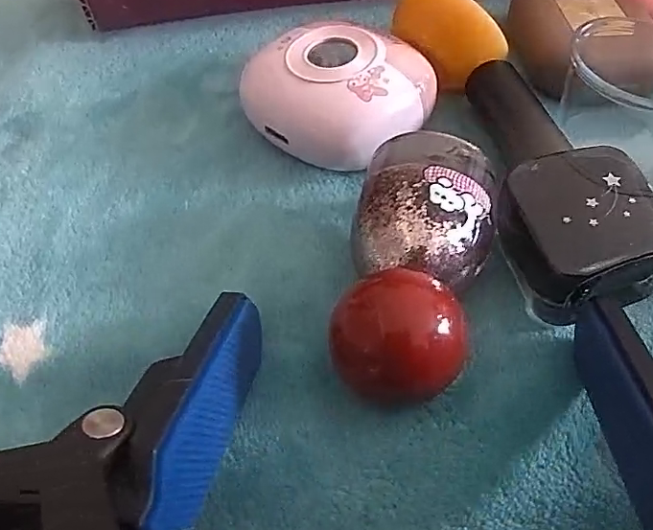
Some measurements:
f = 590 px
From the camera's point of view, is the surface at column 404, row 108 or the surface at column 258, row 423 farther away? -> the surface at column 404, row 108
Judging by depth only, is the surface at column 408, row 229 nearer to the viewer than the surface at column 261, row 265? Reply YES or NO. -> YES
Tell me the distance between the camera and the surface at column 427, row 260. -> 0.115 metres
